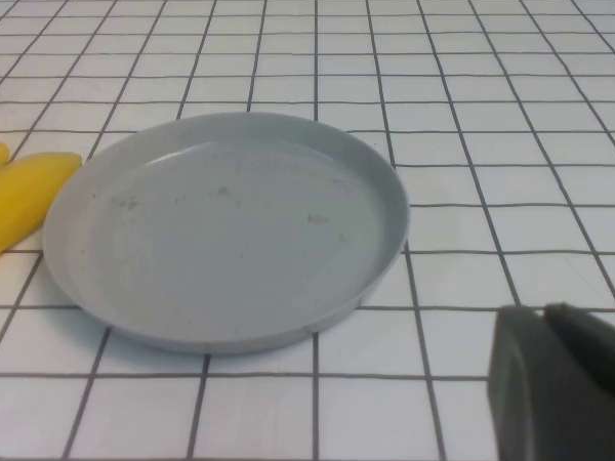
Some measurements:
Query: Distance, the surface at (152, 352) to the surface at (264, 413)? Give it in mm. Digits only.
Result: 64
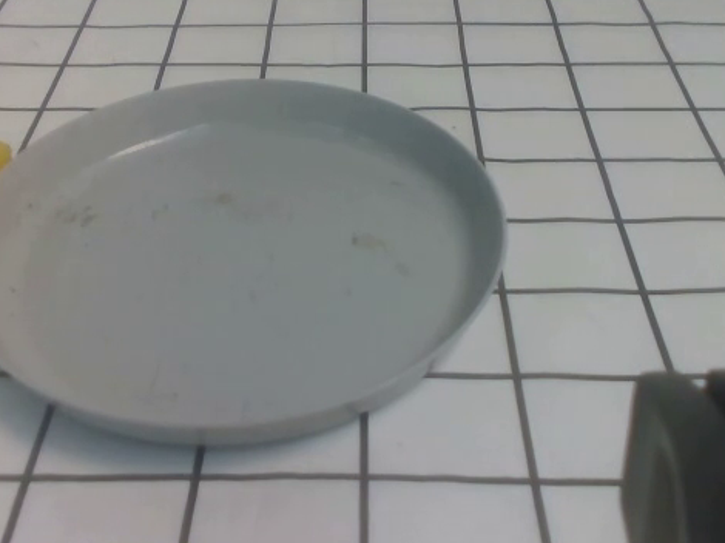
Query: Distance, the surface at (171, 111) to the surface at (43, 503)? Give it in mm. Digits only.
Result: 196
